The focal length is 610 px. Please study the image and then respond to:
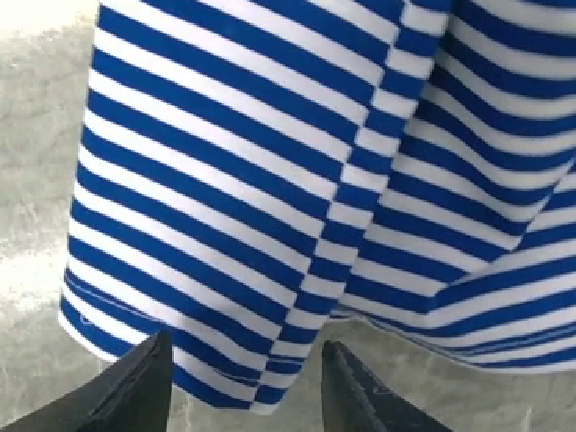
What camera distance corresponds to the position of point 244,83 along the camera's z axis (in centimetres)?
14.5

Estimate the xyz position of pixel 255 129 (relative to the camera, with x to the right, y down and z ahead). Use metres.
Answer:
(-0.008, -0.020, 0.148)

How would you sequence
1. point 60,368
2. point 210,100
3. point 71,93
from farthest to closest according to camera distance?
point 60,368, point 71,93, point 210,100

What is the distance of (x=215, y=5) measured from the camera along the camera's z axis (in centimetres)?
14.0

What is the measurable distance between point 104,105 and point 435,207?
0.286ft

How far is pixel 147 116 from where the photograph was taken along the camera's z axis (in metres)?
0.149

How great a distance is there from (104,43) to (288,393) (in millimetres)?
123

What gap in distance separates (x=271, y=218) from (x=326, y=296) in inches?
1.01

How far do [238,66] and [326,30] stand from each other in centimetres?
2.1

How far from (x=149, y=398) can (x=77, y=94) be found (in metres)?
0.097

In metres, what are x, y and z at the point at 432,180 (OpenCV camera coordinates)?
(0.037, -0.009, 0.159)

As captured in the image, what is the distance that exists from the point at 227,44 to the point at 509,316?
0.111 metres

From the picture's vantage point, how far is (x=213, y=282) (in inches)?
6.33

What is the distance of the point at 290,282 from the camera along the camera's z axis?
0.523 feet

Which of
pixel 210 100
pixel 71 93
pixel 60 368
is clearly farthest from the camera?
pixel 60 368

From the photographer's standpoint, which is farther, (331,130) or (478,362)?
(478,362)

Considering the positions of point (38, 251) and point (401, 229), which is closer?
point (401, 229)

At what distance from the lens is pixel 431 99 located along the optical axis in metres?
0.152

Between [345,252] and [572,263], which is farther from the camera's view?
[572,263]

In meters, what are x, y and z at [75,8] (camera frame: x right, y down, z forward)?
(-0.058, -0.056, 0.171)

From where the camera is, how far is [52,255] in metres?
0.187

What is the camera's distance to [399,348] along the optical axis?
0.201m

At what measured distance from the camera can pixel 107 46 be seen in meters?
0.145
